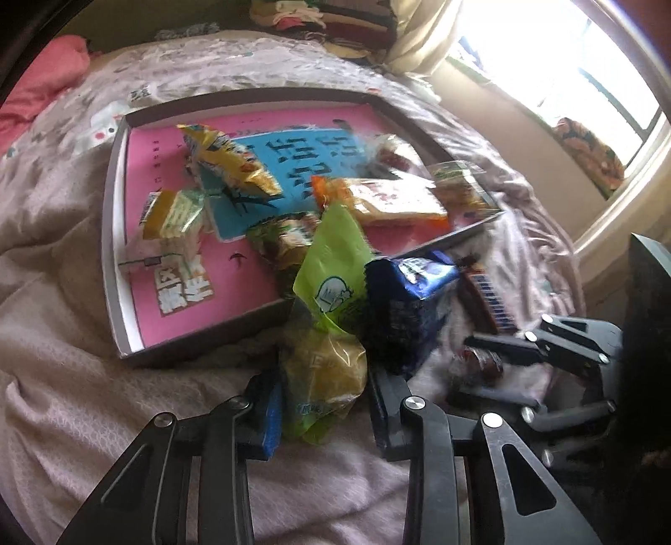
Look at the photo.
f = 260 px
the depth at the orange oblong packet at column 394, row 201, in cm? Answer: 15.8
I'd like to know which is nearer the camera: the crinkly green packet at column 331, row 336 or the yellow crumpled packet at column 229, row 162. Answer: crinkly green packet
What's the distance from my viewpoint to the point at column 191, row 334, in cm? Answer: 8.4
